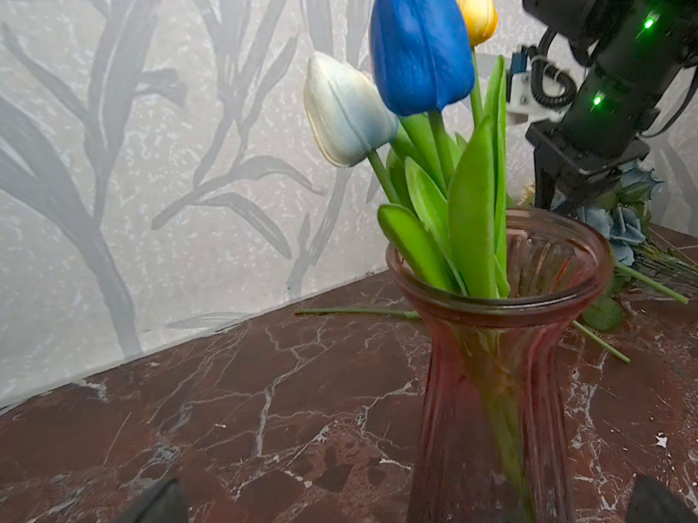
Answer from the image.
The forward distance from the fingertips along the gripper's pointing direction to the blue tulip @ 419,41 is 7.3cm.
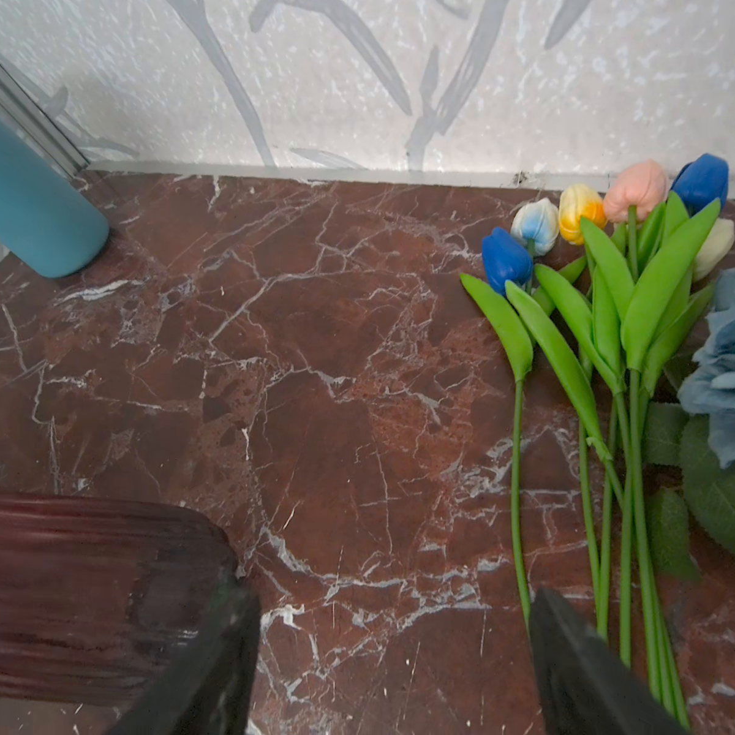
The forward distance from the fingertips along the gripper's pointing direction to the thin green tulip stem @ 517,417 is 16.7cm.
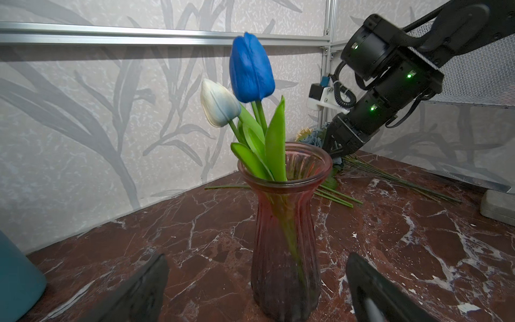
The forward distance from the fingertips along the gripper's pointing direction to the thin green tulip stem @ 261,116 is 8.5cm.
